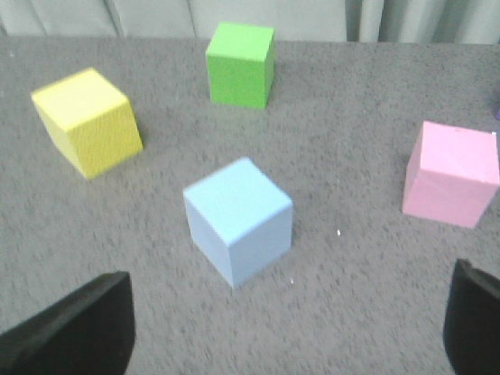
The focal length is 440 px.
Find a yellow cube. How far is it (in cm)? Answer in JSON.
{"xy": [87, 122], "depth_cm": 37.2}
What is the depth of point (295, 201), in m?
0.40
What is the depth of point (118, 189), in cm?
40.3
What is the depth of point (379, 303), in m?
0.34
